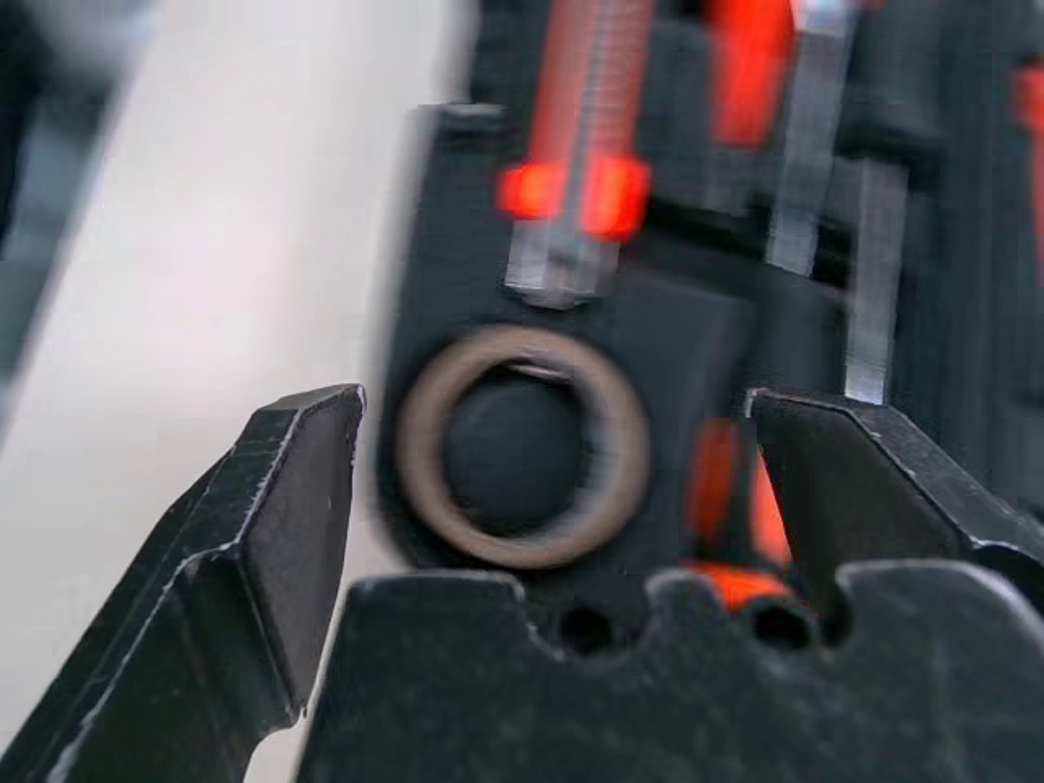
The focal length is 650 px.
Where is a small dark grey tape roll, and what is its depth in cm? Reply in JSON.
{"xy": [607, 403], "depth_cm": 14.1}
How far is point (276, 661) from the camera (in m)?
0.066
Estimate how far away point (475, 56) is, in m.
0.153
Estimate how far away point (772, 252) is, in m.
0.161
